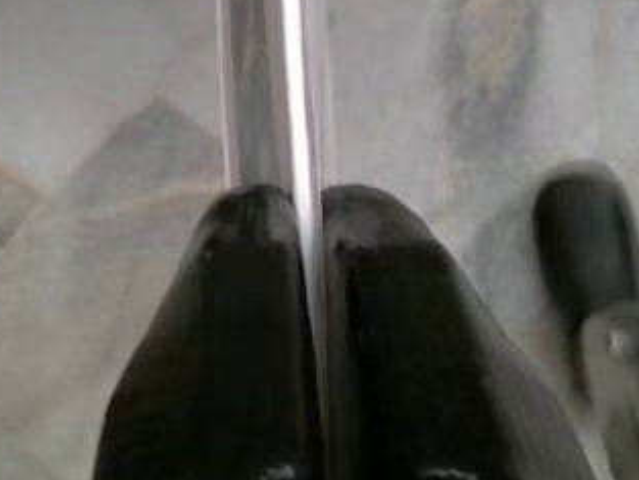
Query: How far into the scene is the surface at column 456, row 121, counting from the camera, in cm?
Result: 68.1 centimetres
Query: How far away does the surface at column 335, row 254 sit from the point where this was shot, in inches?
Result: 3.1 inches
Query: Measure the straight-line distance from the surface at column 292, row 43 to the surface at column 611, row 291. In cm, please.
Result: 59.4 centimetres
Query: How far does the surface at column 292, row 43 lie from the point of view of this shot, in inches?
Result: 3.6 inches
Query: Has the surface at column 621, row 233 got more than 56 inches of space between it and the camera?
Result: no
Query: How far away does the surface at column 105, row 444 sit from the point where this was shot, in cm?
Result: 6.4 centimetres
